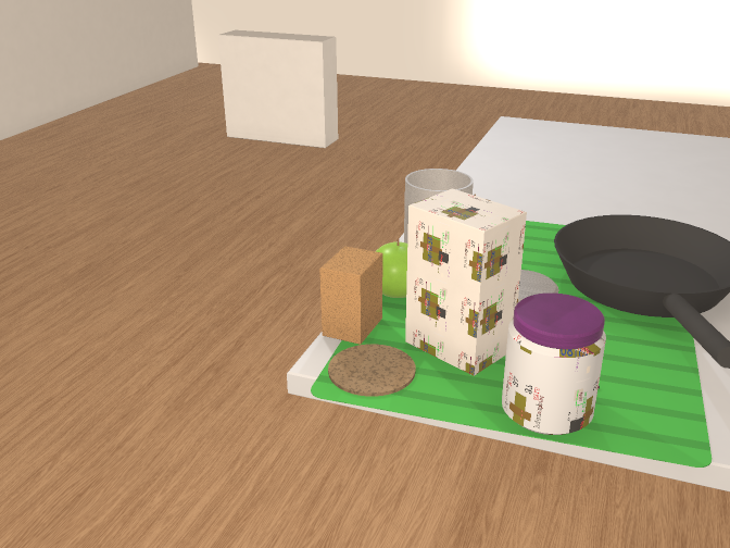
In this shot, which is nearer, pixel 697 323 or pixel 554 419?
pixel 554 419

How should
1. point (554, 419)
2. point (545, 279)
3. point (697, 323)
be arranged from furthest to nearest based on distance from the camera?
point (545, 279)
point (697, 323)
point (554, 419)

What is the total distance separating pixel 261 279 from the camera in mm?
2586

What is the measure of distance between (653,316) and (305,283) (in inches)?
69.38

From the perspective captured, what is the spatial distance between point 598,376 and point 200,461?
1.278 m

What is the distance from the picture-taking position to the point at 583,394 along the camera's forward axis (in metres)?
0.670

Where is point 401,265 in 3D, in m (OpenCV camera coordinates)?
(0.044, -0.010, 0.893)

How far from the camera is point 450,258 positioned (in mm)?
748

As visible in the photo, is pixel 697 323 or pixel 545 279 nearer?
pixel 697 323

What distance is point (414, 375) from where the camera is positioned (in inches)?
30.61

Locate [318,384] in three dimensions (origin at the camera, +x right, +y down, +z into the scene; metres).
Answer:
(-0.047, 0.113, 0.769)

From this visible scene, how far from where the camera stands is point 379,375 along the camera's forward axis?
0.775m

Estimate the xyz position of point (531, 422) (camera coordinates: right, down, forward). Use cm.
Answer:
(15.4, 13.7, 68.7)

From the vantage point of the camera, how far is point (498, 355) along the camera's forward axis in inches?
31.55

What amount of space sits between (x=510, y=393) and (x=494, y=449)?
1139 mm

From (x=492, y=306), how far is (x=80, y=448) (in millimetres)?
1371

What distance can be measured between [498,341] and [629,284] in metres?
0.264

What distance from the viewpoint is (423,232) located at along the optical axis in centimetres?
76.4

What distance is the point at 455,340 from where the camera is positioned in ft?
2.562

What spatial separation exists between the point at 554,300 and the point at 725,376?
23.2 centimetres

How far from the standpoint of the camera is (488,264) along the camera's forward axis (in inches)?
28.69

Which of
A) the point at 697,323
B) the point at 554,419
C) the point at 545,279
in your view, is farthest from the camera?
the point at 545,279
